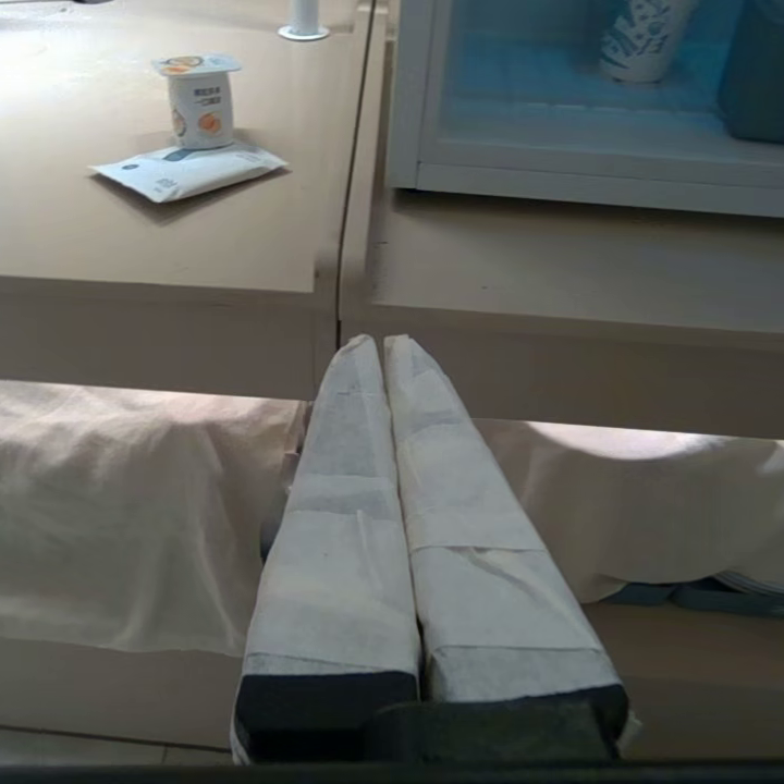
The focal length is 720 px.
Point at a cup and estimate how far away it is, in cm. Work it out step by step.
Position in the image: (201, 101)
Opposite edges: (196, 56), (203, 148)
Size in the image = √((203 − 196)² + (148 − 56)²) = 92 px
Physical size ≈ 6.7 cm
Distance from the camera = focal length × physical size / size in the image = 720 × 6.7 / 92 = 52.4 cm
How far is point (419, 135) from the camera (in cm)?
48.0
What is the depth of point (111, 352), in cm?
49.2
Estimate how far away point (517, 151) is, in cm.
48.2
